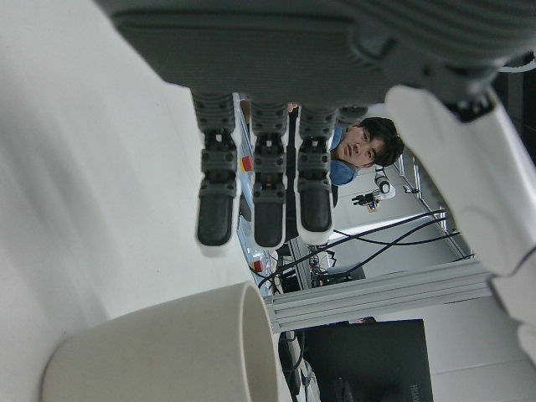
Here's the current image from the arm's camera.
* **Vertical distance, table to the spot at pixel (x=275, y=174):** 13.0 cm
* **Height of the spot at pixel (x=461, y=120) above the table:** 18.3 cm
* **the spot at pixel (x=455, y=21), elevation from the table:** 17.8 cm
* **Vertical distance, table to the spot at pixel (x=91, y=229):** 0.0 cm
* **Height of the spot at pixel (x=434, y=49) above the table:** 17.6 cm
